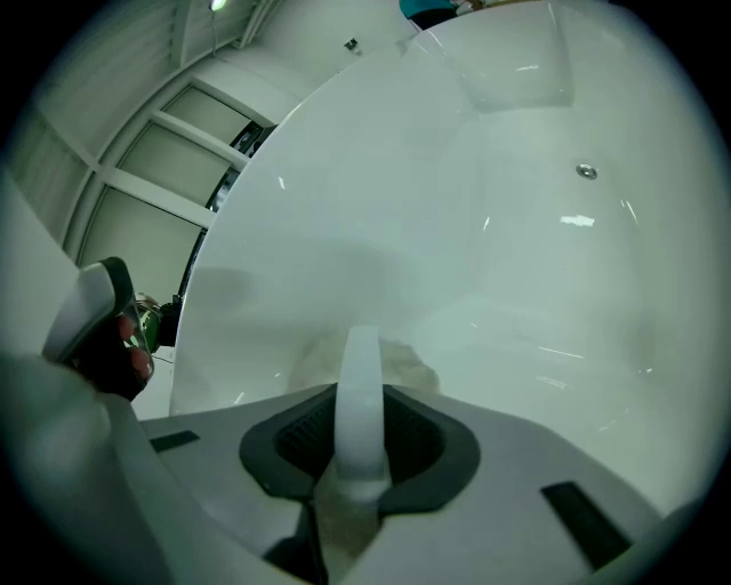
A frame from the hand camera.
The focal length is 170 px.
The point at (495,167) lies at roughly 38cm from the camera.
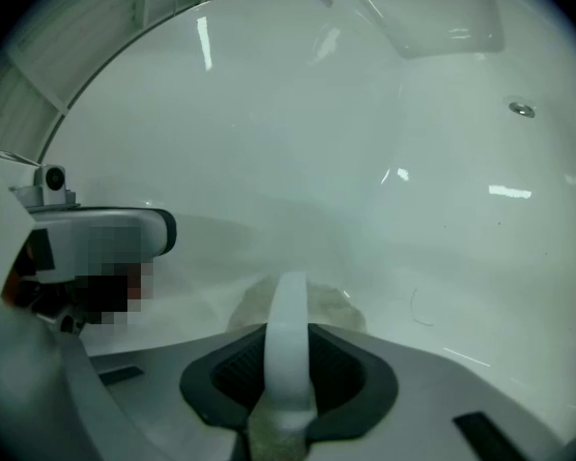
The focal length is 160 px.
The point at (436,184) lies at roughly 20cm from the camera.
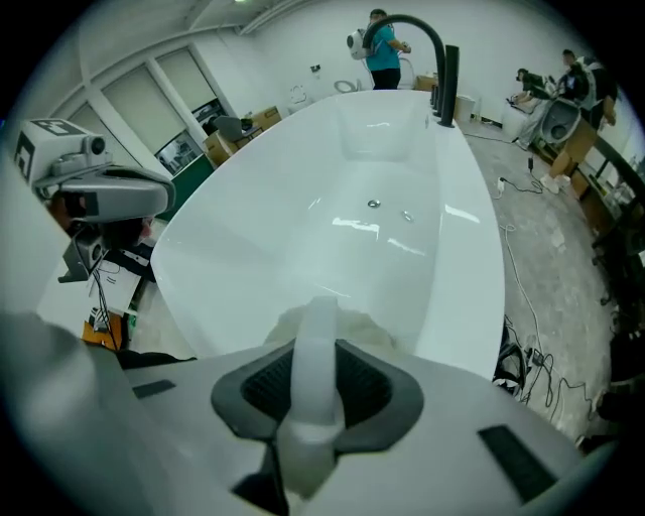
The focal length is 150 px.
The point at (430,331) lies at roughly 42cm from the camera.
